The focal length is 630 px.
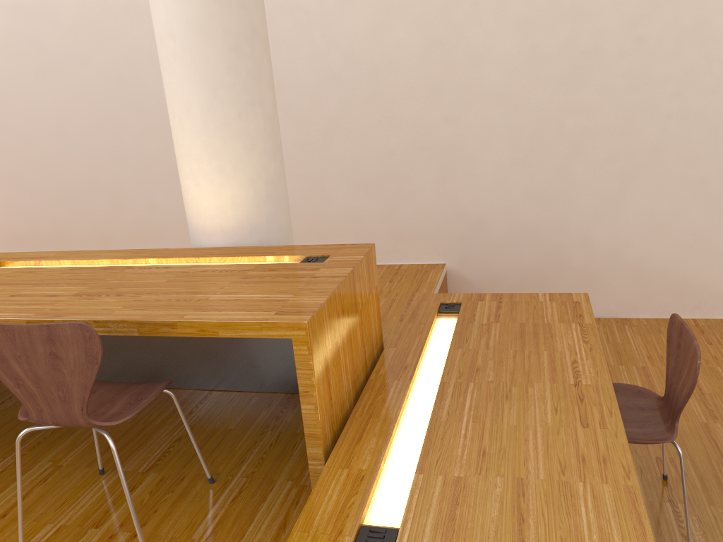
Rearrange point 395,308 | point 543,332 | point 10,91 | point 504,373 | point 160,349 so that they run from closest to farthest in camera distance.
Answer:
1. point 504,373
2. point 543,332
3. point 160,349
4. point 395,308
5. point 10,91

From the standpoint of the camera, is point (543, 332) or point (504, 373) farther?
point (543, 332)

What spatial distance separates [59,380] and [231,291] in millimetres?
523

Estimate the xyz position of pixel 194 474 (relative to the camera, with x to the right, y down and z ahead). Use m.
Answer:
(-0.54, 0.66, 2.04)

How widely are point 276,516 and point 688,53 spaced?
3.19 metres

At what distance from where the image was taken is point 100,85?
4.30 meters

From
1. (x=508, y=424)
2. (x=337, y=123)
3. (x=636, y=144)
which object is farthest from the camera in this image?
(x=337, y=123)

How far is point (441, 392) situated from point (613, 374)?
165 cm

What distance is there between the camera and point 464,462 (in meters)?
1.58

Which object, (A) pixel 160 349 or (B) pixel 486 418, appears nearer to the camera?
(B) pixel 486 418

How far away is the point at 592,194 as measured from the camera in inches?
147

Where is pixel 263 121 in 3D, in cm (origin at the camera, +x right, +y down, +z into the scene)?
(-38, -57, 241)

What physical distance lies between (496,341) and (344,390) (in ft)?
2.23

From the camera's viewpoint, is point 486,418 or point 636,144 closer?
point 486,418

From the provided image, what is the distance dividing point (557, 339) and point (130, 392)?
1440 mm

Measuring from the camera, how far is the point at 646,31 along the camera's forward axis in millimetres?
3410

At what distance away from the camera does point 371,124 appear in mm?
3928

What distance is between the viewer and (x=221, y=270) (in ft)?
6.90

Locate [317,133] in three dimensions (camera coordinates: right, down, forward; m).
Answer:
(-0.28, -0.89, 4.03)

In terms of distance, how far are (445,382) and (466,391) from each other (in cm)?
9

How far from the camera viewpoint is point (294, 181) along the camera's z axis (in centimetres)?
417

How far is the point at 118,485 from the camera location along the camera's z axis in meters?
2.02

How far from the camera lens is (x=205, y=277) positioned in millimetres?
2040
